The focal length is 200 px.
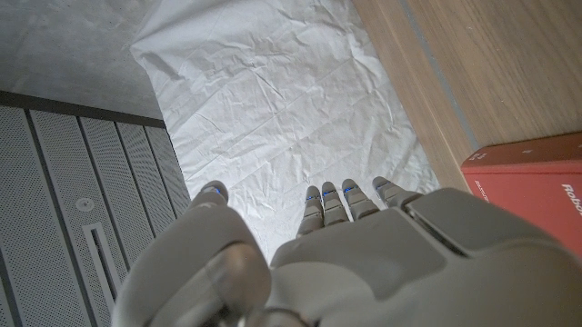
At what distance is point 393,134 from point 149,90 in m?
1.62

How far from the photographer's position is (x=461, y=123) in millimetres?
321

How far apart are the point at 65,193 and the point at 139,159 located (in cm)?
48.3

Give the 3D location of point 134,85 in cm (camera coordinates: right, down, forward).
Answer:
(-104.8, -53.5, 133.7)

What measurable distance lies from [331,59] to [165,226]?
148.3 centimetres

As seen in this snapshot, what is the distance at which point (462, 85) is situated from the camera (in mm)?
278

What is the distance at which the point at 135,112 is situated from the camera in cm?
157.5

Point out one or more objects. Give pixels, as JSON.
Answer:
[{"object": "red book", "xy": [536, 186]}]

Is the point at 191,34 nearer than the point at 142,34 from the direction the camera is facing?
Yes

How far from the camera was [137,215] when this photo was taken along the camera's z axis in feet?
4.33

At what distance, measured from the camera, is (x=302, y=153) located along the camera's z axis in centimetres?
66.9

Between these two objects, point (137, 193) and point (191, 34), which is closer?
point (191, 34)

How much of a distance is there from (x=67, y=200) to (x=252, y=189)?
41.90 inches

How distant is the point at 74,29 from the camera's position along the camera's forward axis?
0.89m

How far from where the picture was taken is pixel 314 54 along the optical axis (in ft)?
2.12

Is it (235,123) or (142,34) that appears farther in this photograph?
(142,34)

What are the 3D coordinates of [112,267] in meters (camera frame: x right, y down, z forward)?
(-0.976, 0.471, 1.094)

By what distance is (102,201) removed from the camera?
1.18 metres
